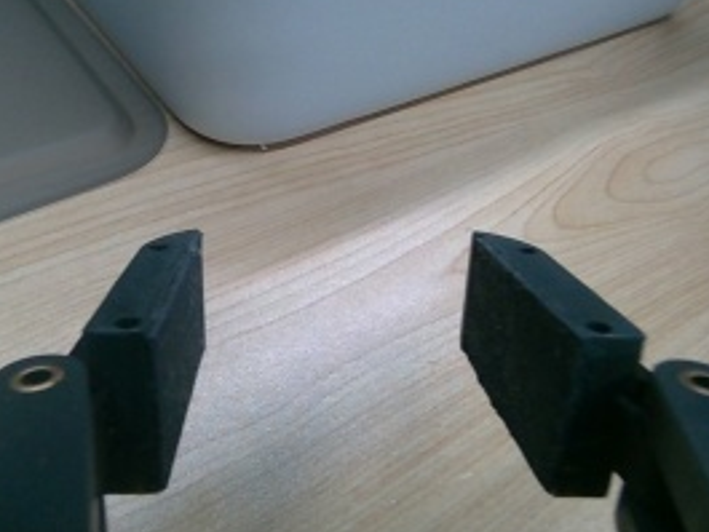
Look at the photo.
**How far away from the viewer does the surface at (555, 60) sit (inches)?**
Looks like 10.7 inches.

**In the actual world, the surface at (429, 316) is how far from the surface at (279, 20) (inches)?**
roughly 3.5 inches

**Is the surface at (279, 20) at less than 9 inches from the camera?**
yes

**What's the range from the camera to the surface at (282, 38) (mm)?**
157 millimeters from the camera.

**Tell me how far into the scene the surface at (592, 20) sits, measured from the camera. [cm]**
26.7 centimeters from the camera.

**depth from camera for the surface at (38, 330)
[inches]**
5.2 inches, roughly.

